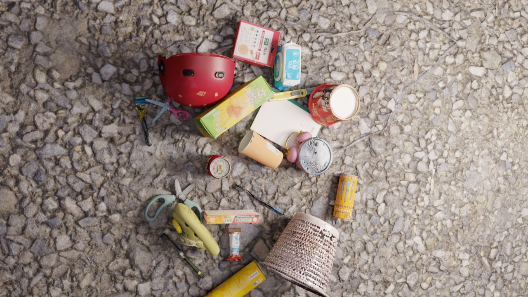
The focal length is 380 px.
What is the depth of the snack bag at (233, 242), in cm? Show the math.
Edges: (234, 227), (234, 261)
True size across the line of sight ≈ 10.4 cm
Apparent size = 261 - 227 = 34 px
Distance = focal length · true size / apparent size = 380 · 10.4 / 34 = 116.2 cm
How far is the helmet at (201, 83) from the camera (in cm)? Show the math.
Edges: (159, 78), (233, 78)
True size across the line of sight ≈ 19.9 cm
Apparent size = 233 - 159 = 74 px
Distance = focal length · true size / apparent size = 380 · 19.9 / 74 = 102.2 cm
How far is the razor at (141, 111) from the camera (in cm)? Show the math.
Edges: (141, 97), (147, 145)
True size across the line of sight ≈ 13.9 cm
Apparent size = √((147 - 141)² + (145 - 97)²) = 48 px
Distance = focal length · true size / apparent size = 380 · 13.9 / 48 = 110.0 cm
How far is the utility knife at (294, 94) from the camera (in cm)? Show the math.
Edges: (268, 100), (314, 87)
True size across the line of sight ≈ 15.1 cm
Apparent size = √((314 - 268)² + (100 - 87)²) = 48 px
Distance = focal length · true size / apparent size = 380 · 15.1 / 48 = 119.5 cm
